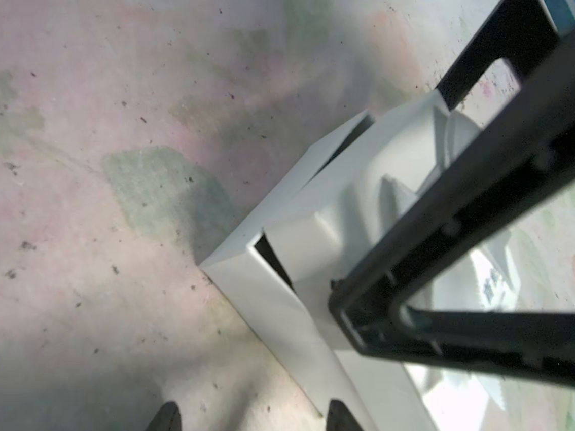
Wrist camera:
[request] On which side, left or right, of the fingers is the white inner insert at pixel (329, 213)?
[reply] Right.
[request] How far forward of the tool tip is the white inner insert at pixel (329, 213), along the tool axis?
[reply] 1.1 cm.
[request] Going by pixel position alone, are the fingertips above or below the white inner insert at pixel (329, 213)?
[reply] Below.
